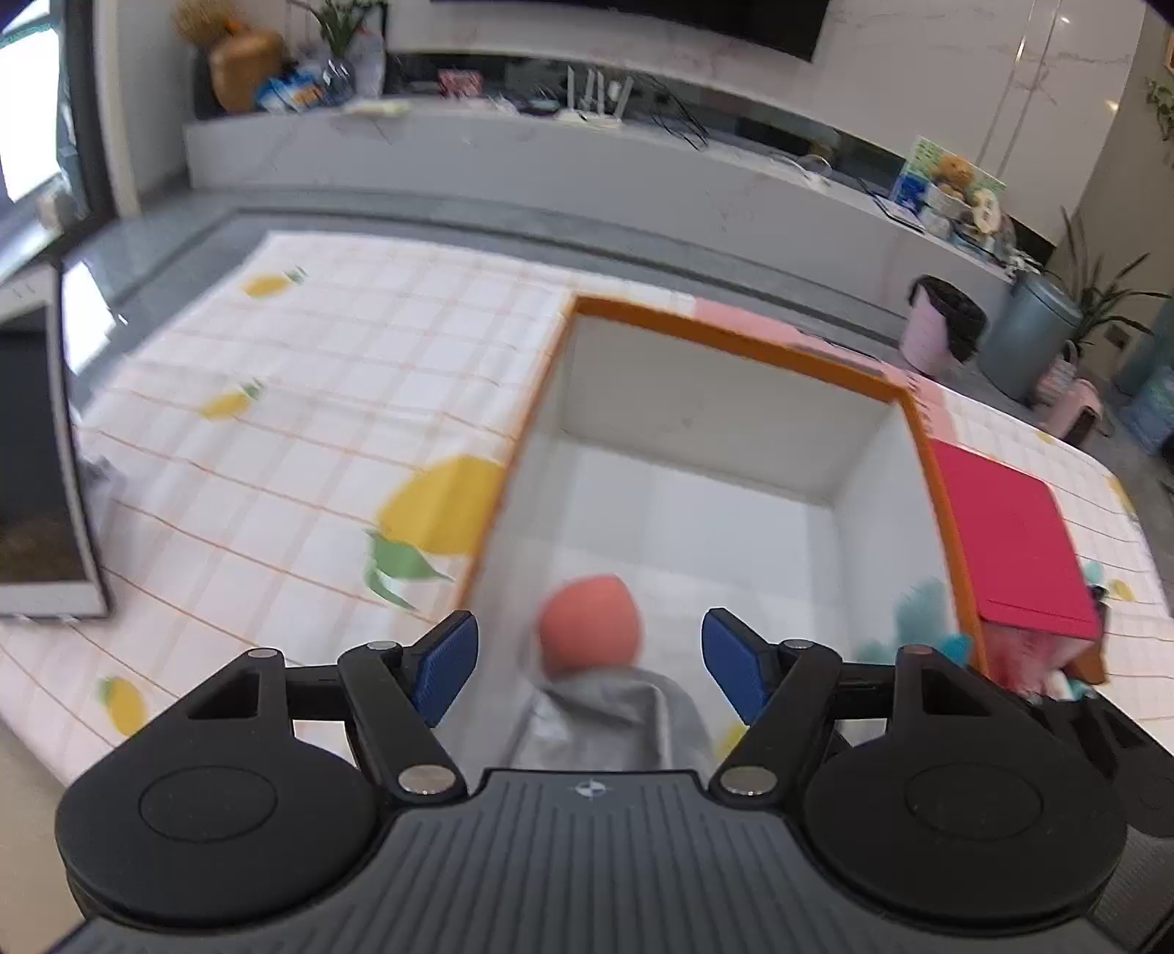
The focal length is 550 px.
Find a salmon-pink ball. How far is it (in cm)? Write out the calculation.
Location: (591, 624)
Edge pixels: (537, 631), (639, 616)
Size in pixels = √((639 - 537)² + (631 - 616)²) = 103 px
True size ≈ 4.8 cm
Distance from the camera = focal length × true size / size in pixels = 550 × 4.8 / 103 = 25.6 cm
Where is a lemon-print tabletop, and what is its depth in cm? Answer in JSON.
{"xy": [293, 410], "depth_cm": 35.0}
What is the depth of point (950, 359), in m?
1.24
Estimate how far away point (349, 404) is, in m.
0.36
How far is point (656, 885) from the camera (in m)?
0.04
